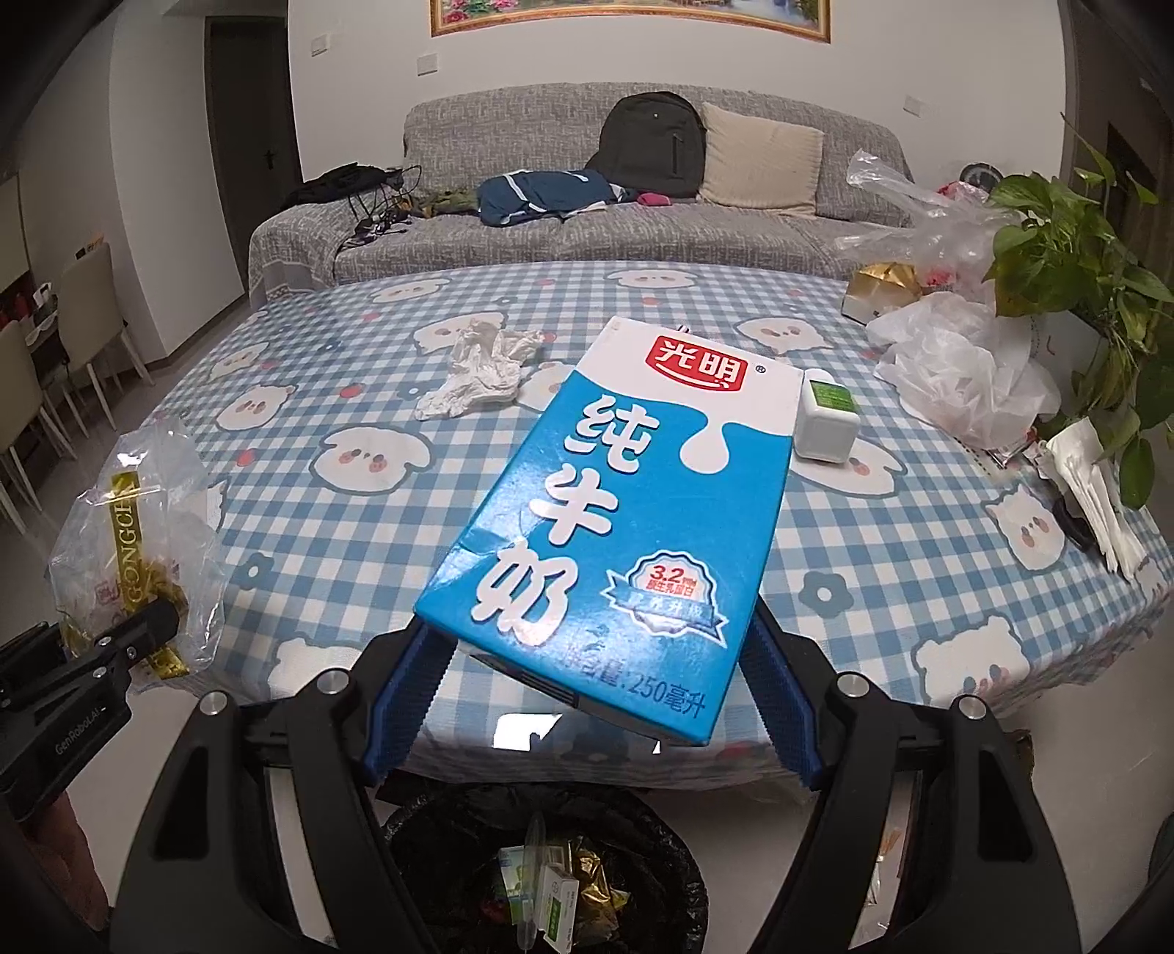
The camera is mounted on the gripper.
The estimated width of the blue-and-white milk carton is 2.4 inches.
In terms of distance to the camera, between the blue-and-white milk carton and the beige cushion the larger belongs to the beige cushion.
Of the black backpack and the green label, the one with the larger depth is the black backpack.
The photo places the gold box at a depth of 16.6 inches.
